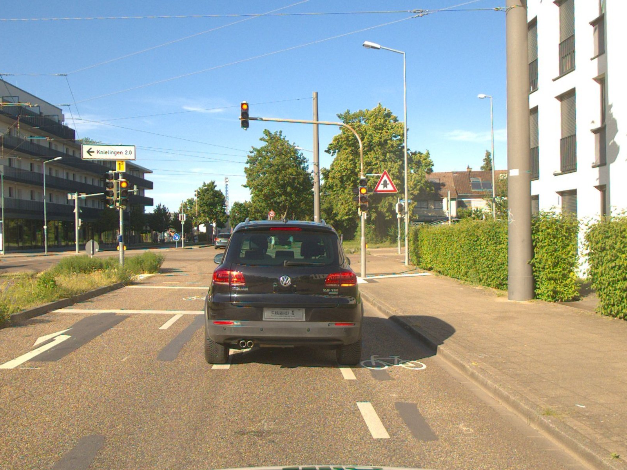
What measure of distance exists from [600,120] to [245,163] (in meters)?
55.6

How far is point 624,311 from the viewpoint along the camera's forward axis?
1033 cm

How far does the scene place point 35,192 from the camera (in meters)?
69.2

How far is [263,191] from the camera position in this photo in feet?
228

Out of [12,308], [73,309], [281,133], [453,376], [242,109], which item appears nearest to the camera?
[453,376]

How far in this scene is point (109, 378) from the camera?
664 centimetres

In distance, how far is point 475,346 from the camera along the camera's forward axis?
8.17 meters

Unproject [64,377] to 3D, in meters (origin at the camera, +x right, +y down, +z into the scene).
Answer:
(-2.63, 1.43, 6.63)

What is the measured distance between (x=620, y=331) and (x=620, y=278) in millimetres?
1550

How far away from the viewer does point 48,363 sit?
732cm

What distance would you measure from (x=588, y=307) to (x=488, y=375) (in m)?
5.70

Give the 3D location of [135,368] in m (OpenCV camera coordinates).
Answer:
(-2.01, 1.44, 7.10)

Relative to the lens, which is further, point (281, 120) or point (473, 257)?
point (281, 120)

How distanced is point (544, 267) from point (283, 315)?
7946 mm

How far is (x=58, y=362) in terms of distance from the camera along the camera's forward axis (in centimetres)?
738

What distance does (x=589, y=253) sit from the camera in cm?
1106

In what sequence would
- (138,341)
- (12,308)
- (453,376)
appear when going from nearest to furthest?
(453,376) < (138,341) < (12,308)

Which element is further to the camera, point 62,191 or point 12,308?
point 62,191

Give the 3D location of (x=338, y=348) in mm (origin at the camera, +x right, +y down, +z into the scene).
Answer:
(293, 1266, 7434)

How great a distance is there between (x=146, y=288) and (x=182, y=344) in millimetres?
9187

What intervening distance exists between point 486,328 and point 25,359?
20.7ft

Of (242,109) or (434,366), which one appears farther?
(242,109)

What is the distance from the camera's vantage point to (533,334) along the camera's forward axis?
8.80 meters
